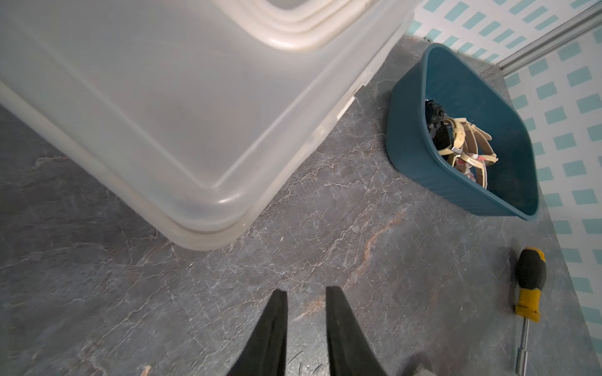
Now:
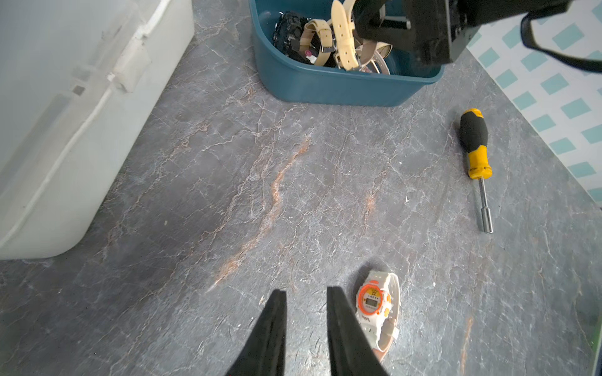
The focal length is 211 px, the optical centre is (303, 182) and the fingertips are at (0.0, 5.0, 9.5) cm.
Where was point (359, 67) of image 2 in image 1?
[468, 173]
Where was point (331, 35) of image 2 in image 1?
[462, 140]
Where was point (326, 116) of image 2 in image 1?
[421, 197]
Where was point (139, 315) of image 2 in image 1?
[239, 316]
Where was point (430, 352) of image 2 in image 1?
out of view
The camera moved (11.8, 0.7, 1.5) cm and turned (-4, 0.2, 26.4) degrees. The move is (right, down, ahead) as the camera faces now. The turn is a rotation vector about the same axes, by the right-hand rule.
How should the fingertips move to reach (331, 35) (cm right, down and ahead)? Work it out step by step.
In image 1: (462, 140)
Lens distortion: small
With the camera's turn undone = (462, 140) rotated by (4, -0.2, -26.4) degrees = (426, 57)
Shift in x = 426 - 331 = 95 px
Pixels from centre = 426 - 303 = 123 px
Depth = (focal length * move right - pixels from centre * move ahead) / shift = (211 * 11.8 - 123 * 1.5) / 95 = (2489.8 - 184.5) / 95 = 2305.3 / 95 = 24.3 cm
Right of the camera: about 3.2 cm
Down from the camera: about -15.9 cm
Offset = (right, down, depth) - fingertips = (3.2, -15.9, 24.3) - (0.0, 5.0, 9.5) = (3.2, -20.9, 14.8) cm
Is that point where the fingertips would close? no
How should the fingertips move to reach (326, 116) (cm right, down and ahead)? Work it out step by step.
In image 1: (421, 197)
Lens distortion: small
With the camera's turn undone = (421, 197) rotated by (4, -0.2, -26.4) degrees = (412, 129)
Shift in x = 412 - 326 = 86 px
Pixels from centre = 412 - 303 = 109 px
Depth = (focal length * move right - pixels from centre * move ahead) / shift = (211 * 11.8 - 109 * 1.5) / 86 = (2489.8 - 163.5) / 86 = 2326.3 / 86 = 27.1 cm
Right of the camera: about 2.9 cm
Down from the camera: about -8.0 cm
Offset = (right, down, depth) - fingertips = (2.9, -8.0, 27.1) - (0.0, 5.0, 9.5) = (2.9, -13.0, 17.6) cm
Is that point where the fingertips would close? no
